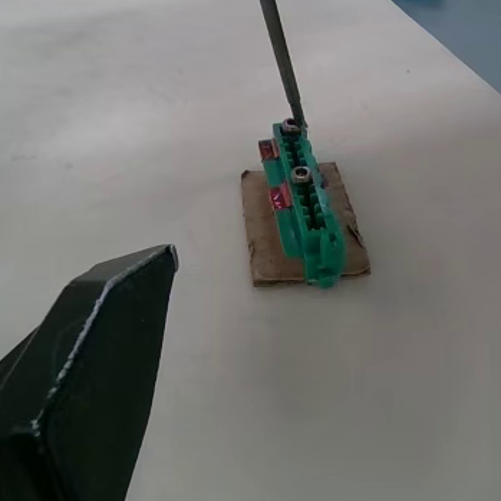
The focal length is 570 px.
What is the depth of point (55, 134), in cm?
17.6
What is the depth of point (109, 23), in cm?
22.5
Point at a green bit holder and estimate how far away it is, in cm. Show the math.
Pixel: (307, 223)
Endpoints: (274, 214), (327, 196)
Span in pixels = √((327 − 274)² + (214 − 196)²) = 56 px
Real span ≈ 1.4 cm
Depth = focal length × real span ÷ span in pixels = 570 × 1.4 ÷ 56 = 14.2 cm
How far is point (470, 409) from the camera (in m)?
0.115
